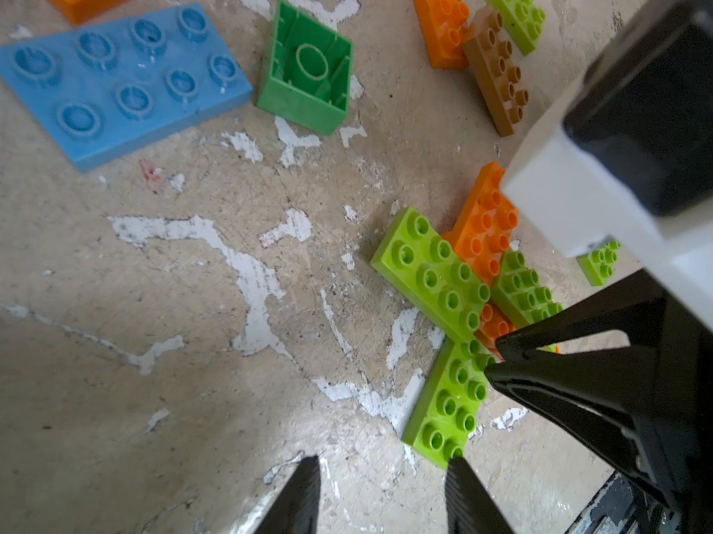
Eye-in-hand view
Prompt: Not the pixel distance, the real one: how far is the blue brick at pixel (120, 83) from the upturned green square at pixel (305, 72) in metres?
Response: 0.06

Prompt: Which lies at a shorter distance from the camera: the upturned green square or the blue brick?
Response: blue brick

Prompt: Looking at this picture, how long is the blue brick in metres?
Response: 0.06

